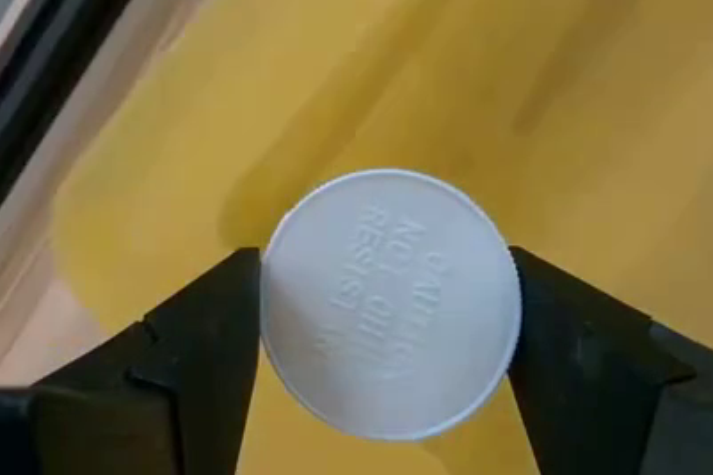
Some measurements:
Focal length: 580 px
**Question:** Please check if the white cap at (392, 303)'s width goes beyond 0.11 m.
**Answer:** no

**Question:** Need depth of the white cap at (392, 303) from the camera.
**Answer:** 9.3 cm

